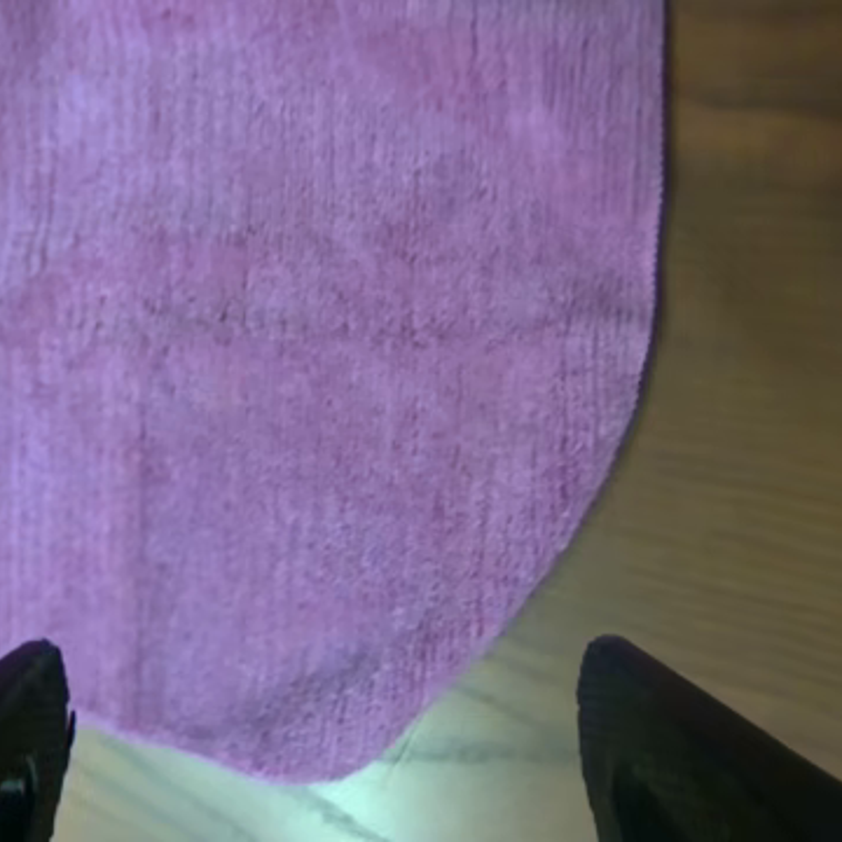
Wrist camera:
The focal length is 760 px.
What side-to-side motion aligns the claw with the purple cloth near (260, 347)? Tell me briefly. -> Something like 2.0 centimetres to the left.
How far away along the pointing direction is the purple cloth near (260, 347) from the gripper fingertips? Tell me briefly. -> 18.5 centimetres forward.
